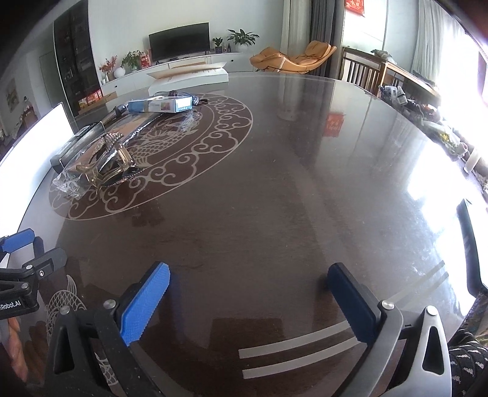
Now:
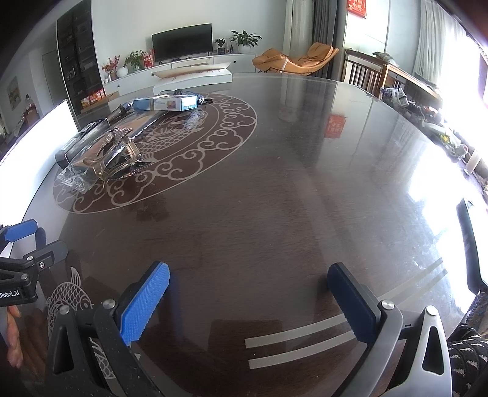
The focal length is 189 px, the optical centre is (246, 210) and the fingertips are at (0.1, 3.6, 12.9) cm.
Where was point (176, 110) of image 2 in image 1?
[170, 112]
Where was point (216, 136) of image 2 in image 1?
[210, 138]
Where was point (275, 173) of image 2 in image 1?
[270, 177]
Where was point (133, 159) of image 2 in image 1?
[126, 165]
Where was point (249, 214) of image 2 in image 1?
[244, 221]
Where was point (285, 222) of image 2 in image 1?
[281, 229]
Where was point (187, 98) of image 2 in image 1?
[182, 100]
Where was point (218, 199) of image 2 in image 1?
[212, 206]
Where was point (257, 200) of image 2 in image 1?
[252, 206]
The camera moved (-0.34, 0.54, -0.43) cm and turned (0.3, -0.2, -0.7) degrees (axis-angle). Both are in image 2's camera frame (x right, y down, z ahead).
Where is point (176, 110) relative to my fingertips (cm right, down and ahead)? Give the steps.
Match in image 1: (170, 112)
Lens distortion: too large to triangulate
Depth by eye ≈ 24.5 cm
Right of the camera ≈ -10.9 cm
Down from the camera ≈ -15.3 cm
From the fingertips = (right, down, depth) − fingertips = (-10.9, -15.3, 24.5) − (0.1, 3.6, 12.9) = (-11.0, -18.9, 11.6) cm
If I closed now, would that point be between the fingertips? no
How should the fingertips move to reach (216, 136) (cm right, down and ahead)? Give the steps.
Match in image 1: (210, 138)
Lens distortion: small
Without the rotation = (210, 138) rotated by (-0.3, 0.2, 0.7) degrees = (212, 139)
Parallax in x = 212 − 216 = -4 px, too small to triangulate
Depth by eye ≈ 21.0 cm
Right of the camera ≈ -3.7 cm
Down from the camera ≈ -8.8 cm
From the fingertips = (right, down, depth) − fingertips = (-3.7, -8.8, 21.0) − (0.1, 3.6, 12.9) = (-3.8, -12.4, 8.1) cm
If I closed now, would that point be between the fingertips? no
